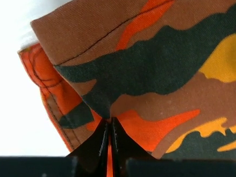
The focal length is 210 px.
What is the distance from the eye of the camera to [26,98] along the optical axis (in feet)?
0.489

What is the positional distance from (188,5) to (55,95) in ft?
0.318

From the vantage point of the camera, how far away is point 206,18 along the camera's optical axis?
0.400 ft

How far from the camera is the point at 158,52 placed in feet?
0.419

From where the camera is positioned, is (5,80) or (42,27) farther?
(5,80)

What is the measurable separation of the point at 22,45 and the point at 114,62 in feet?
0.203

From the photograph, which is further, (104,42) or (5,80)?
(5,80)

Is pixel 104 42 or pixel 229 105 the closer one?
pixel 104 42

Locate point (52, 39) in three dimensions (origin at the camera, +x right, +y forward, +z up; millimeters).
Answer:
(-36, 118, 27)

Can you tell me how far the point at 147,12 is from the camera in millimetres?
119

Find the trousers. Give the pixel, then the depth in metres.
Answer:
(183, 59), 0.130 metres

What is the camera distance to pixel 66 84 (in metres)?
0.136

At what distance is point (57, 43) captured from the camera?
0.389 feet

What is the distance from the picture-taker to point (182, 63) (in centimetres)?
13.1

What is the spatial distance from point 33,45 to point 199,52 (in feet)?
0.336

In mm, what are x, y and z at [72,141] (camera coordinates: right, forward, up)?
(-34, 156, -40)

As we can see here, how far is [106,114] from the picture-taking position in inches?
5.59

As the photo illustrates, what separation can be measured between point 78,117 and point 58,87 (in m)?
0.026
